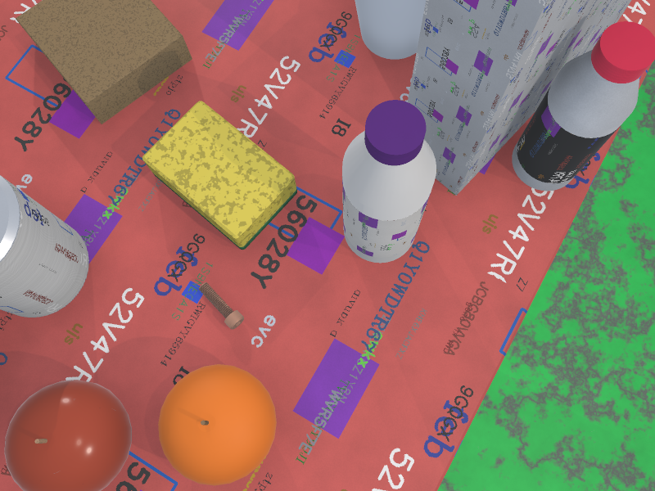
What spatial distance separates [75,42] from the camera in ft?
1.58

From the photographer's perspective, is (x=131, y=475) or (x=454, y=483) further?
(x=454, y=483)

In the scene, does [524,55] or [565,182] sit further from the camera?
[565,182]

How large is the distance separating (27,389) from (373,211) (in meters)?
0.28

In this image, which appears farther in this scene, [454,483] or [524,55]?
[454,483]

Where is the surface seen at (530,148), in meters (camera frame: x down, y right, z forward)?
(-0.067, 0.140, 0.435)

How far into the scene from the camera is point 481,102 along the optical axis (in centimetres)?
35.0

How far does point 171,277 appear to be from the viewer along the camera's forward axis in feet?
1.51

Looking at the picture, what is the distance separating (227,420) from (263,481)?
0.255ft

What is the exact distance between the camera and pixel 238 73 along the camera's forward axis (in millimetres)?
507

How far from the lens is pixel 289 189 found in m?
0.46

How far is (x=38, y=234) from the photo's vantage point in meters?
0.39

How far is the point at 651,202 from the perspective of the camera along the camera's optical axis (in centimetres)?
126.0

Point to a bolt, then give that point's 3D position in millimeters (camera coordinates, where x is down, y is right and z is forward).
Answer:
[222,307], at (44, -74, 444)

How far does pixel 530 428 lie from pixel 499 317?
0.80m

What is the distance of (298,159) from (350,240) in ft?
0.28

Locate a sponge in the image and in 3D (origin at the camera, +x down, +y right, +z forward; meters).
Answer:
(221, 174), at (-0.050, -0.075, 0.448)

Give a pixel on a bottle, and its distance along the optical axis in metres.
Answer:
(386, 182), 0.333 metres

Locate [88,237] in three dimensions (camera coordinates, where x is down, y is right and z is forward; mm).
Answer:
(-6, -178, 471)

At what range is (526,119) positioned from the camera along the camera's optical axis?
0.48 meters
